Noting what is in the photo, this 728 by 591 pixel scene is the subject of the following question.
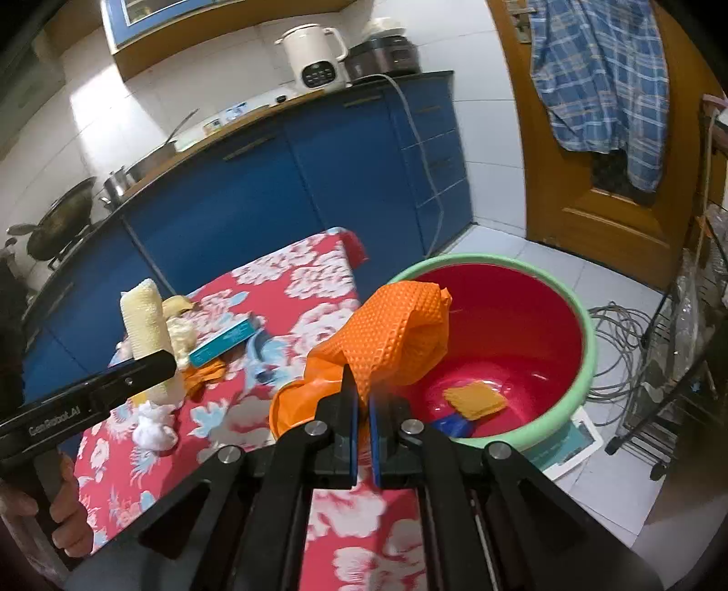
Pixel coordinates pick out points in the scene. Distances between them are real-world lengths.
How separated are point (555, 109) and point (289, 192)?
0.910 m

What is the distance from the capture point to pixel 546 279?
0.268 metres

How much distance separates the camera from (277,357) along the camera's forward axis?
0.282m

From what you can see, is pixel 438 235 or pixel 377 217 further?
pixel 438 235

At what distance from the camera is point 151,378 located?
0.130 m

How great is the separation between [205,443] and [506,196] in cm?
131.7

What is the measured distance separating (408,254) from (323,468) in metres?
1.065

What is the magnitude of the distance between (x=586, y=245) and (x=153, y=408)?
134.3cm

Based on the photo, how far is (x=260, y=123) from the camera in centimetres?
57.5

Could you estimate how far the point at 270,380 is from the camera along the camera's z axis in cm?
25.6

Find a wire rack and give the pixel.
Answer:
(669, 364)

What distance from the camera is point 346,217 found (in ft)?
2.798

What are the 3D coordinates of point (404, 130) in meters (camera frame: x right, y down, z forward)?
(0.150, -0.600, 0.843)

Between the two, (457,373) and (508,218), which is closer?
(457,373)

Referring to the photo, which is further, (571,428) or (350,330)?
(571,428)

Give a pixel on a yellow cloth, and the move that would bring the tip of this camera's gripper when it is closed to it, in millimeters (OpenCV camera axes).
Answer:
(476, 400), offset (178, 120, 264)

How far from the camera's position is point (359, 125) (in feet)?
2.432

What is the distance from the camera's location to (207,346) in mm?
279

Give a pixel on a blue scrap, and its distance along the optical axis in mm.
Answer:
(451,425), 378 mm

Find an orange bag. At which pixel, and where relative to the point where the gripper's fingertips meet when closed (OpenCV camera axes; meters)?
(391, 337), offset (0.010, -0.023, -0.023)

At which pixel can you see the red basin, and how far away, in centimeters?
(510, 328), 35.5 centimeters

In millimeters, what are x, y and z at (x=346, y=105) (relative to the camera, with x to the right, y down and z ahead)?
(-46, -581, 683)
